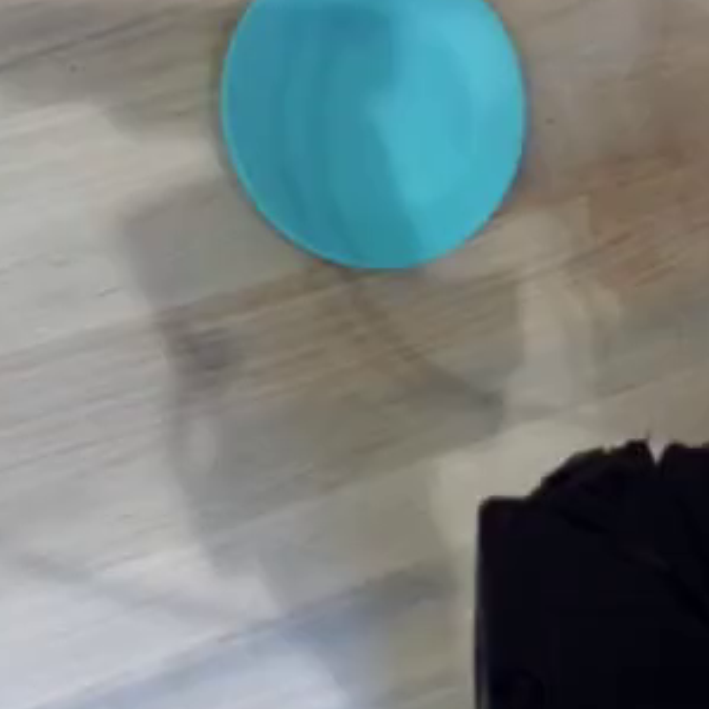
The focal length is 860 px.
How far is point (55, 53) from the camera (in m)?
0.291
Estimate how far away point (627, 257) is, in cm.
37.4
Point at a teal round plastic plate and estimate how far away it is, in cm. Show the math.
Position in the image: (373, 72)
Edge pixels: (224, 118), (525, 118)
Size in pixels = 525 - 224 = 301 px
Real size ≈ 11.4 cm
Distance from the camera = focal length × real size / size in pixels = 860 × 11.4 / 301 = 32.6 cm
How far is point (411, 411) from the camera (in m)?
0.362
